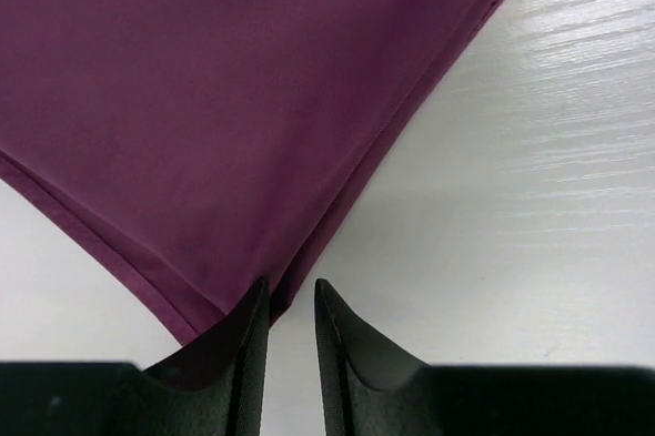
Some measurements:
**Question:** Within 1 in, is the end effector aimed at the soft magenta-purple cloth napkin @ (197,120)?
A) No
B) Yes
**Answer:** A) No

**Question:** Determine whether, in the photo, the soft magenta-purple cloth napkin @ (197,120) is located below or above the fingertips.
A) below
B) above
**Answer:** B) above

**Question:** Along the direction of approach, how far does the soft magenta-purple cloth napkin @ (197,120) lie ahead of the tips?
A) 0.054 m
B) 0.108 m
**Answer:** A) 0.054 m

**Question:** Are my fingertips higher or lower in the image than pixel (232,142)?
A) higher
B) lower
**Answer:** B) lower

